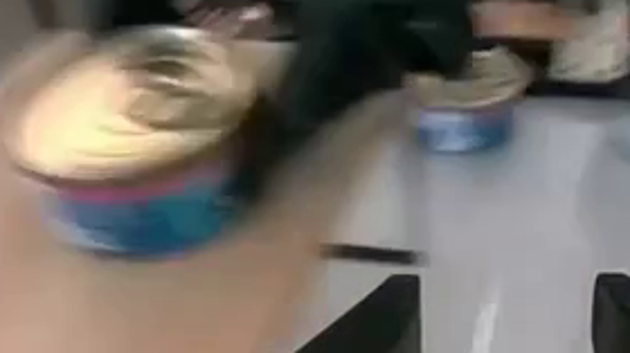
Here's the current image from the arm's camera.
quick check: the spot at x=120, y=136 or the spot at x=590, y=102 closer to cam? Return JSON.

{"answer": "spot at x=120, y=136"}

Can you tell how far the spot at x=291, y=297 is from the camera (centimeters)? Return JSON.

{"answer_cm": 24.2}

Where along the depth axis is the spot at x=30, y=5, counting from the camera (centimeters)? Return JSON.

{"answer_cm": 281.9}

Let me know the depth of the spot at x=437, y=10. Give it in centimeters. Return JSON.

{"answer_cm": 24.7}

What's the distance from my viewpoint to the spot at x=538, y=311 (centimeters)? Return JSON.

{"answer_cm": 40.5}

